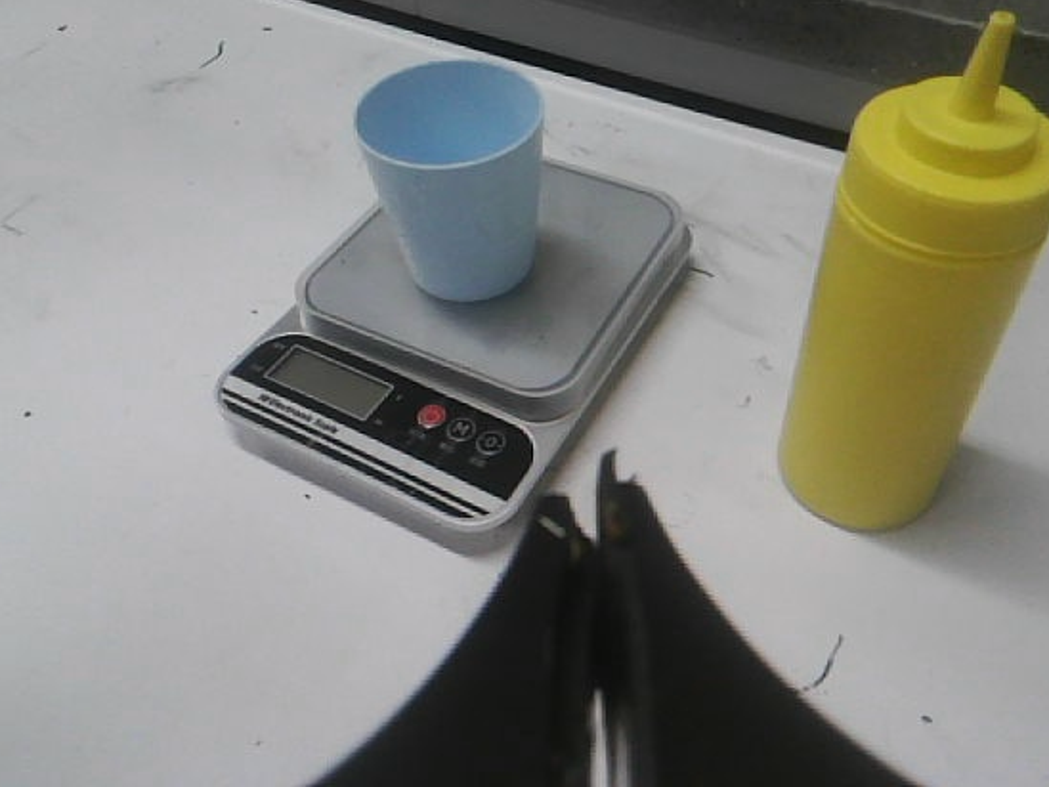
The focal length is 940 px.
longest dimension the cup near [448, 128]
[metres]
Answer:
0.099 m
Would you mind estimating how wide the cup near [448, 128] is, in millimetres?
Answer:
64 mm
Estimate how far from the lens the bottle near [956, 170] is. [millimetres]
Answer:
258 mm
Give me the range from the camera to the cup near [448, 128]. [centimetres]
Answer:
39.6 cm
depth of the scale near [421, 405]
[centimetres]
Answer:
38.8 cm
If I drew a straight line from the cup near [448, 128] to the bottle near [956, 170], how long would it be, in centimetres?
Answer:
21.2 cm
